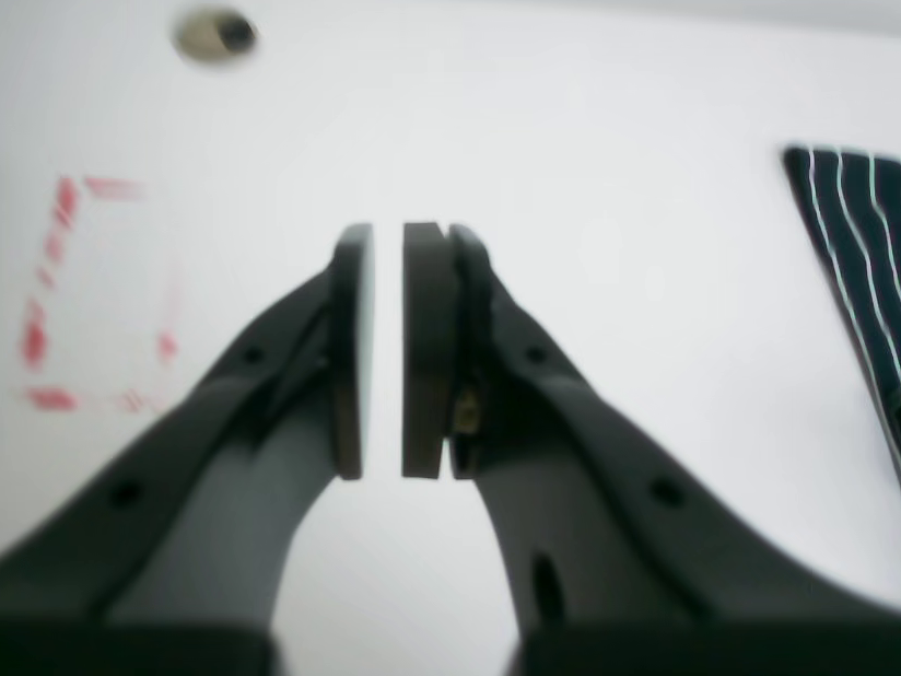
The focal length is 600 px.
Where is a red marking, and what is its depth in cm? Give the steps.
Location: (108, 186)
Opposite edges: (87, 187), (142, 191)
Size in pixels = √((142 - 87)² + (191 - 187)²) = 55 px
Physical size ≈ 3.7 cm
Depth = focal length · physical size / size in pixels = 600 · 3.7 / 55 = 40.4 cm
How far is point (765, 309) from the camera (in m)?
0.414
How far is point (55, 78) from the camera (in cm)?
43.1
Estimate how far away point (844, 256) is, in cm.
44.0
